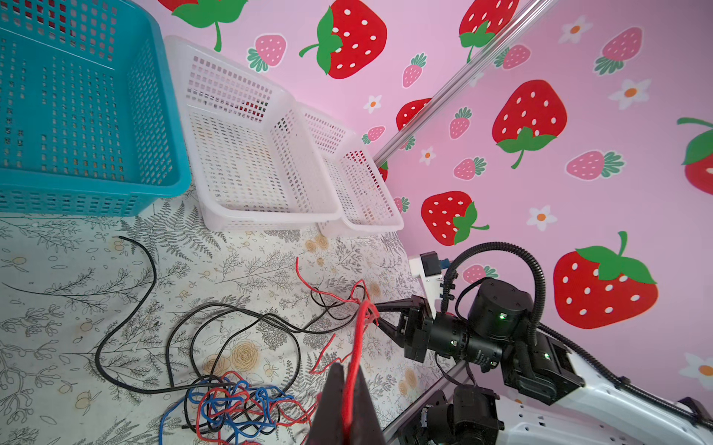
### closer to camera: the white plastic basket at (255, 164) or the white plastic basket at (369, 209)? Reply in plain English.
I'd say the white plastic basket at (255, 164).

